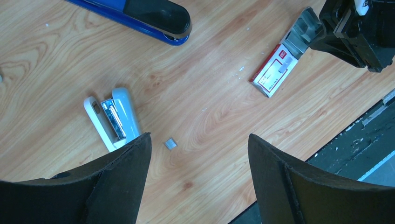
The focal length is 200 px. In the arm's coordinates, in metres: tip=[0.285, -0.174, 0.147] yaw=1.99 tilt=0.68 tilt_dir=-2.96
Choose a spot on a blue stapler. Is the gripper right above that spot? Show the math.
Blue stapler: at (139, 13)
Where the gripper would land: (180, 103)
Error right in the picture ≈ -0.044 m
Error up in the picture ≈ 0.100 m
Picture right, in the arm's axes = (cos(yaw), sin(yaw)) = (cos(1.99), sin(1.99)) = (-0.407, 0.913)
Picture up, in the arm's axes = (-sin(yaw), cos(yaw)) = (-0.913, -0.407)
Move = error right × picture right + error up × picture up = -0.044 × (-0.407, 0.913) + 0.100 × (-0.913, -0.407) = (-0.073, -0.081) m
New position = tip + move = (0.285, -0.174) + (-0.073, -0.081) = (0.212, -0.255) m
Length of the move = √((-0.073)² + (-0.081)²) = 0.109 m
Lined up (within 0.02 m)? 0.109 ≥ 0.02, so no
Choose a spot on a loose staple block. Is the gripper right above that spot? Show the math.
Loose staple block: at (170, 143)
Where the gripper would land: (180, 103)
Error right in the picture ≈ -0.016 m
Error up in the picture ≈ -0.058 m
Picture right, in the arm's axes = (cos(yaw), sin(yaw)) = (cos(1.99), sin(1.99)) = (-0.407, 0.913)
Picture up, in the arm's axes = (-sin(yaw), cos(yaw)) = (-0.913, -0.407)
Move = error right × picture right + error up × picture up = -0.016 × (-0.407, 0.913) + (-0.058) × (-0.913, -0.407) = (0.059, 0.009) m
New position = tip + move = (0.285, -0.174) + (0.059, 0.009) = (0.344, -0.165) m
Length of the move = √(0.059² + 0.009²) = 0.060 m
Lined up (within 0.02 m)? 0.060 ≥ 0.02, so no
